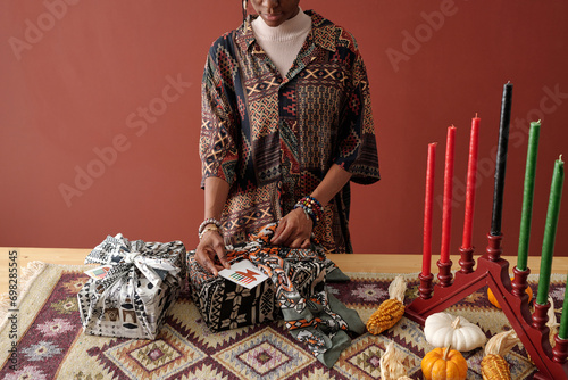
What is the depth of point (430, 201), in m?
1.04
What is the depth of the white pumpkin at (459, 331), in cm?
100.4
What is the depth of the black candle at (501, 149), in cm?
87.8
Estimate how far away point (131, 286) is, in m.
1.06
